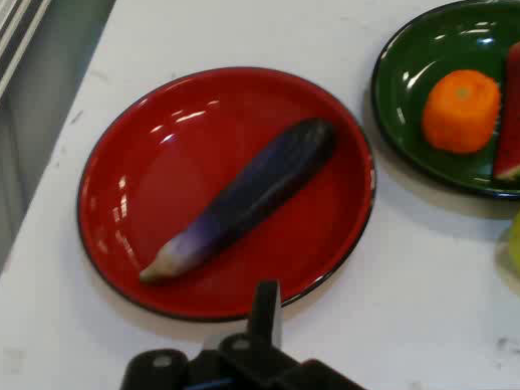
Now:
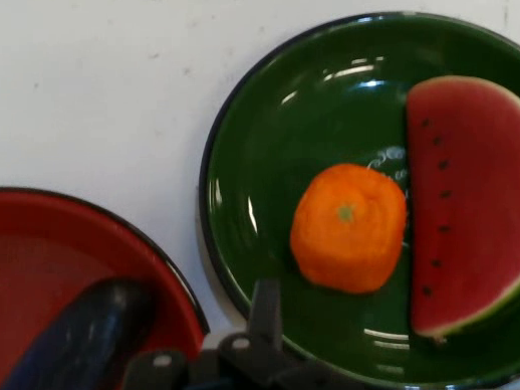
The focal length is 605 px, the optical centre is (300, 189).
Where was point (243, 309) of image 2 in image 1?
[392, 142]
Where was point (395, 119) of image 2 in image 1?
[497, 64]
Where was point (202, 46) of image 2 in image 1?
[375, 15]
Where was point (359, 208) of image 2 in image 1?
[470, 91]
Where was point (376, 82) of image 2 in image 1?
[489, 40]
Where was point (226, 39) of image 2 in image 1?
[391, 12]
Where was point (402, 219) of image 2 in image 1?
[496, 102]
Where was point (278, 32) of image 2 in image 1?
[425, 11]
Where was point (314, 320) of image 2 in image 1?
[432, 163]
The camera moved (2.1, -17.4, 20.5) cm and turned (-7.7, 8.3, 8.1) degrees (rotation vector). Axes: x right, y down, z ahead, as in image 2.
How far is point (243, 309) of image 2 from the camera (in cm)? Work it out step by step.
In image 1: (392, 142)
Lens distortion: small
Without the rotation = (392, 142) rotated by (7.7, -8.3, -8.1) degrees = (291, 53)
Disparity in y = 53 − 309 = -256 px
Pixels from centre = 53 − 189 = -136 px
Depth = (focal length × move down − pixels from centre × move ahead) ÷ disparity = (605 × (-17.4) − (-136) × 20.5) ÷ (-256) = (-10527 − (-2788)) ÷ (-256) = -7739 ÷ (-256) = 30.2 cm
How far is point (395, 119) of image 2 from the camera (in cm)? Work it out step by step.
In image 1: (497, 64)
Lens distortion: small
Without the rotation = (497, 64) rotated by (7.7, -8.3, -8.1) degrees = (385, -39)
Disparity in y = -39 − 119 = -158 px
Pixels from centre = -39 − 189 = -228 px
Depth = (focal length × move down − pixels from centre × move ahead) ÷ disparity = (605 × (-17.4) − (-228) × 20.5) ÷ (-158) = (-10527 − (-4674)) ÷ (-158) = -5853 ÷ (-158) = 37.0 cm
